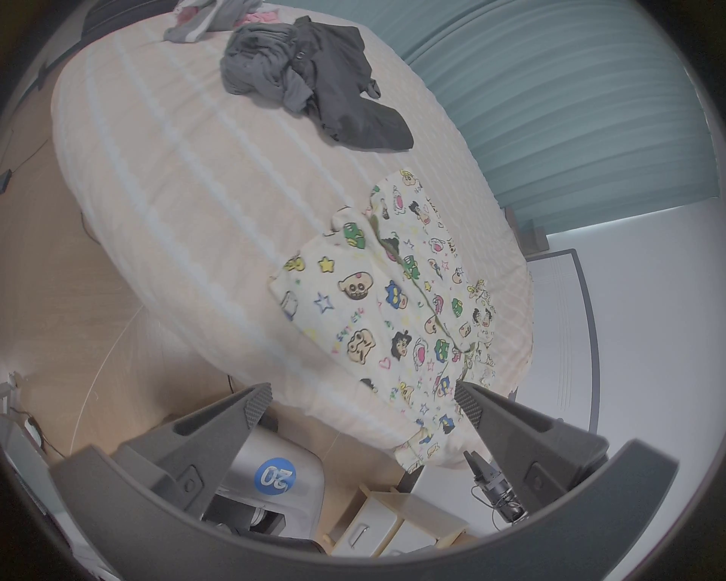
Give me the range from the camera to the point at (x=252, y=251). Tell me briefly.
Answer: 19.6 centimetres or so.
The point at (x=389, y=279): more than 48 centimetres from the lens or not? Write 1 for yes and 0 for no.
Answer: 0
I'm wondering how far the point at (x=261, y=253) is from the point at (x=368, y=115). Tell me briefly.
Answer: 34.2 centimetres
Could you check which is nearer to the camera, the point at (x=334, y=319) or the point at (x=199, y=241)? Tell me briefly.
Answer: Closer: the point at (x=199, y=241)
